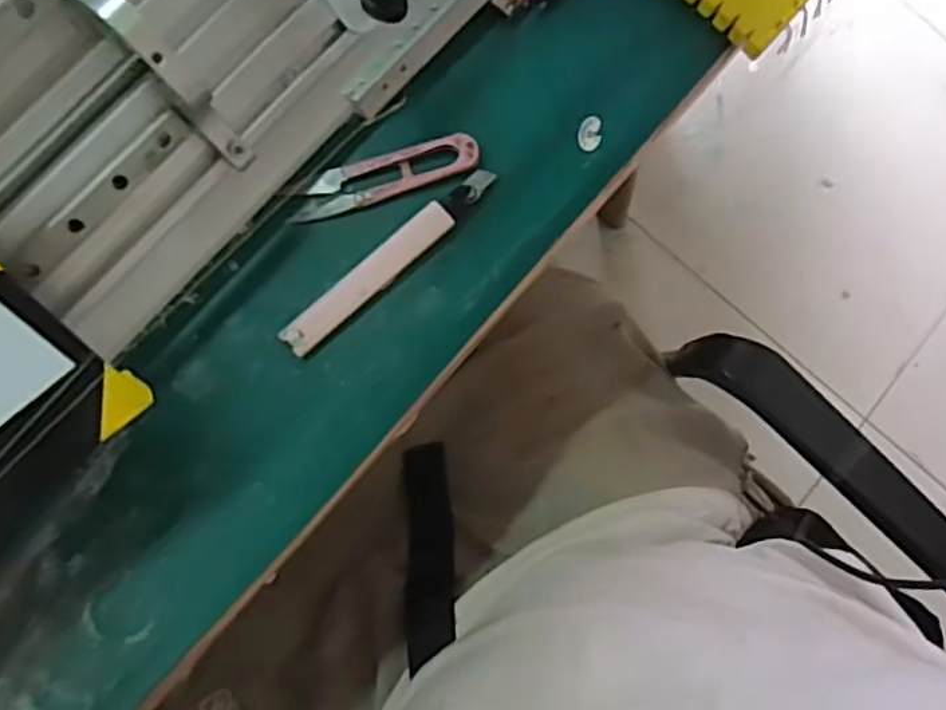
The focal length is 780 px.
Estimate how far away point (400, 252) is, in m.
0.386
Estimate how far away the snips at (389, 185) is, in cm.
39.6
